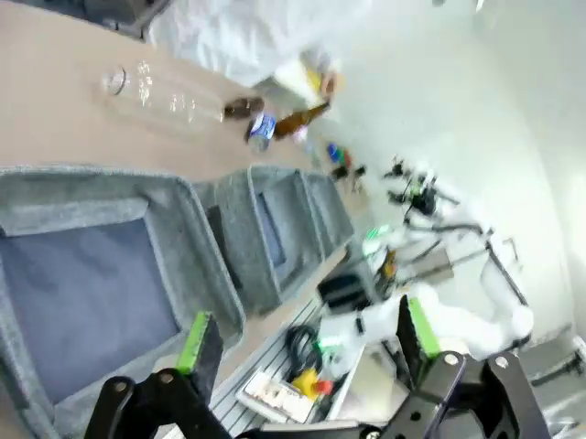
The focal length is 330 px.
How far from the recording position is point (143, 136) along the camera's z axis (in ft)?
1.507

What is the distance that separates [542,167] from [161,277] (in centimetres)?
366.5

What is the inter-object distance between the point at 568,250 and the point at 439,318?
9.966 ft

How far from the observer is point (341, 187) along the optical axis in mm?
2233

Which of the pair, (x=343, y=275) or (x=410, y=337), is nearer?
(x=410, y=337)

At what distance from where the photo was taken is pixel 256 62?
0.868 m

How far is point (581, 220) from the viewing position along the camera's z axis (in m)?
2.219

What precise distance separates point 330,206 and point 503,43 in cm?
275.3

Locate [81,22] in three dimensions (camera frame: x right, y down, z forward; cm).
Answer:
(-34.3, -32.4, 38.1)

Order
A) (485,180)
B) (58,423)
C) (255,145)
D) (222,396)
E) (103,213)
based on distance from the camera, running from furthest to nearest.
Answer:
(485,180) > (255,145) > (222,396) > (103,213) > (58,423)

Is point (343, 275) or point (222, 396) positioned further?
point (343, 275)

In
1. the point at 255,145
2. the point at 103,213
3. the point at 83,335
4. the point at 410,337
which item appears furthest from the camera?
the point at 255,145

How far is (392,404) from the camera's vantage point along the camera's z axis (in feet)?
3.610

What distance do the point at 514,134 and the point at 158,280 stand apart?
3591mm

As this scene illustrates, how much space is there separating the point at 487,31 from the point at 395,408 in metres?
3.329

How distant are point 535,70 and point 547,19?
653 mm

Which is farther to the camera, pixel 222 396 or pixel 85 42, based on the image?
pixel 222 396

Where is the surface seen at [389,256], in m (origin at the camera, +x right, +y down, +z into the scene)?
(0.704, 0.237, 2.407)

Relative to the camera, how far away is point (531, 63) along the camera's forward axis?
2059 millimetres

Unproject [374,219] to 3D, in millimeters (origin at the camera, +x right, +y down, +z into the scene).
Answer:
(819, -50, 3351)

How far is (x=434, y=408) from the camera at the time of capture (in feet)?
0.229

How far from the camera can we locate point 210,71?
731 mm

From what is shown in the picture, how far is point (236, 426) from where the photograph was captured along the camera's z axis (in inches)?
22.99
